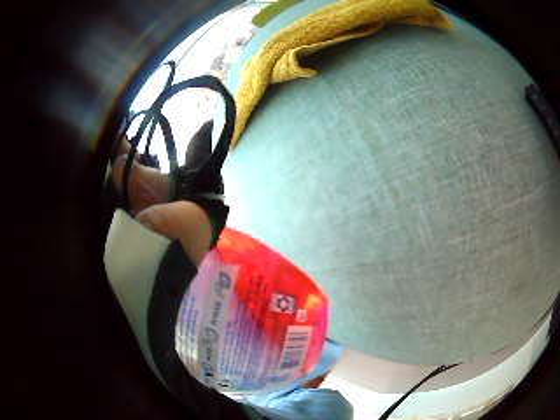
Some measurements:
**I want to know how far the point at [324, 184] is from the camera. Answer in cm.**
About 11.4 cm.

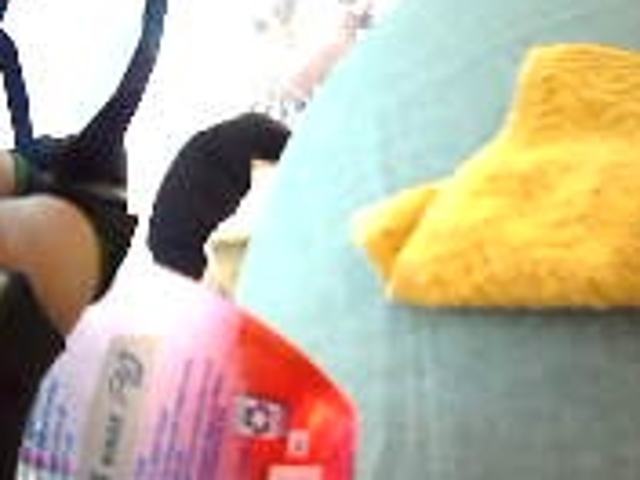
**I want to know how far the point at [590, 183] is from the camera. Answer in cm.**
About 8.7 cm.

